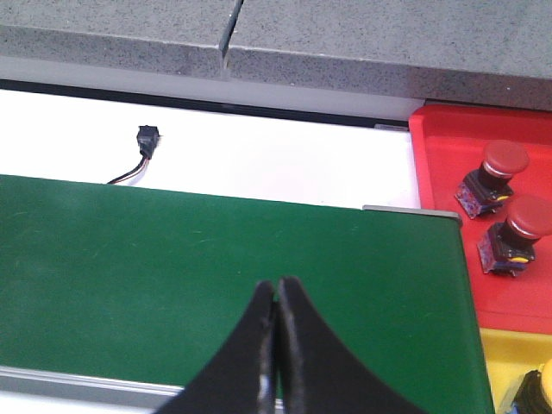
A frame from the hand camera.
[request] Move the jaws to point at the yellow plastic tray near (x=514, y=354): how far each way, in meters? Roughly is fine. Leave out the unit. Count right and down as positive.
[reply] [+0.18, +0.16]
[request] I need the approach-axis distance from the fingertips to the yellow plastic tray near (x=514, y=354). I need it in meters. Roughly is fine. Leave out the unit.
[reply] 0.17
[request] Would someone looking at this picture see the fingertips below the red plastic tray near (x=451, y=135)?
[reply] yes
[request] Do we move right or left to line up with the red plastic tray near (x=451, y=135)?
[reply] right
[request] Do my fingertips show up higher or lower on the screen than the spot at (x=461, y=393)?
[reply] higher
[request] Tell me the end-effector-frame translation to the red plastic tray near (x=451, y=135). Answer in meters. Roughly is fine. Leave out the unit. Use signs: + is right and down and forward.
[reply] [+0.19, +0.03, +0.38]
